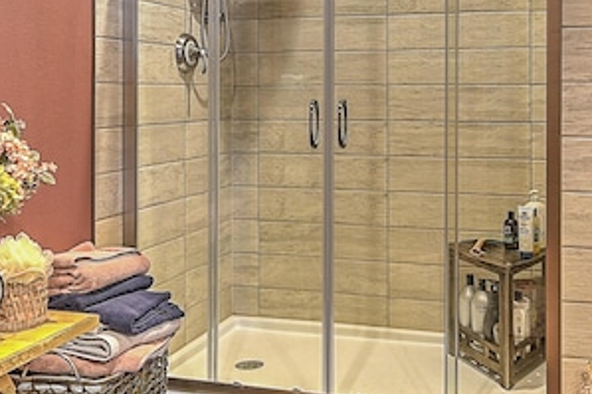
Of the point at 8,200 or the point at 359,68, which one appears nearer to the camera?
the point at 8,200

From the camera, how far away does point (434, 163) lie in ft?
9.30

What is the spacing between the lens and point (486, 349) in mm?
2738

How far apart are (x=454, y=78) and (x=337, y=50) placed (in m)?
0.45

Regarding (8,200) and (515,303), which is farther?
(515,303)

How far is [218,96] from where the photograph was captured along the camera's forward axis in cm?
295

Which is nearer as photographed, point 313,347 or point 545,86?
point 545,86

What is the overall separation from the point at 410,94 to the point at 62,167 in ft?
4.12

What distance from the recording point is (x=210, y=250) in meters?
3.04

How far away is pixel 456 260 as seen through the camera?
9.23 ft

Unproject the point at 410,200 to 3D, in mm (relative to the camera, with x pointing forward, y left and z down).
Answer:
(2900, -441, 13)

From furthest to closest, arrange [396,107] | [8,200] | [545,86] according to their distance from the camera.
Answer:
[396,107]
[545,86]
[8,200]

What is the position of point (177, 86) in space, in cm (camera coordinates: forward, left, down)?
(295, 45, -43)

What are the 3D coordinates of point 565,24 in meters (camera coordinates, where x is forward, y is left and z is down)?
(2.15, -0.80, -0.51)

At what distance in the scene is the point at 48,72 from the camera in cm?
250

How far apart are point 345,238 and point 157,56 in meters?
1.00

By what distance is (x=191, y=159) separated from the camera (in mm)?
2997

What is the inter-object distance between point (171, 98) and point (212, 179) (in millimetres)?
353

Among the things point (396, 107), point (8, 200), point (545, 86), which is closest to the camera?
point (8, 200)

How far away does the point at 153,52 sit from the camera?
2.90 metres

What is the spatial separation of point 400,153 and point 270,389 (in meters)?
0.97

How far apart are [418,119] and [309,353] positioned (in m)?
0.97

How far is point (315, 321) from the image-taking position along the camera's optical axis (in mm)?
2993
